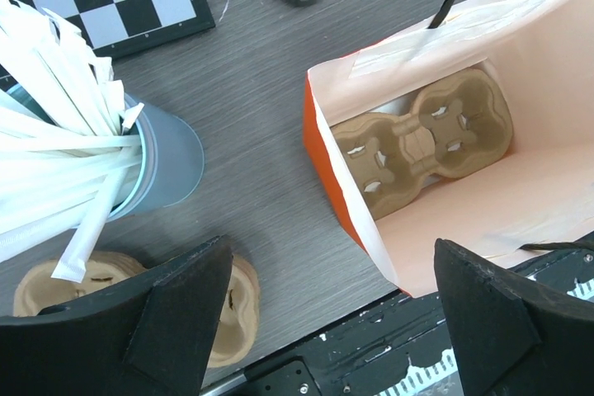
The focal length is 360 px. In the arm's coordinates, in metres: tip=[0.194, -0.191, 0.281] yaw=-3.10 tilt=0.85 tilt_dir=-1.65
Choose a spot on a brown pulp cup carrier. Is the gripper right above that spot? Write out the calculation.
Brown pulp cup carrier: at (450, 136)
Where the gripper would land: (305, 208)
Error right in the picture ≈ 0.173 m
Error up in the picture ≈ 0.084 m
Picture right, in the arm's axes = (cos(yaw), sin(yaw)) = (cos(-3.10), sin(-3.10)) = (-0.999, -0.042)
Picture up, in the arm's axes = (-sin(yaw), cos(yaw)) = (0.042, -0.999)
Move = error right × picture right + error up × picture up = 0.173 × (-0.999, -0.042) + 0.084 × (0.042, -0.999) = (-0.169, -0.091) m
Target = tip + move = (0.194, -0.191) + (-0.169, -0.091) = (0.025, -0.282) m
Distance to move = √((-0.169)² + (-0.091)²) = 0.192 m
Lined up (within 0.02 m)? 0.192 ≥ 0.02, so no
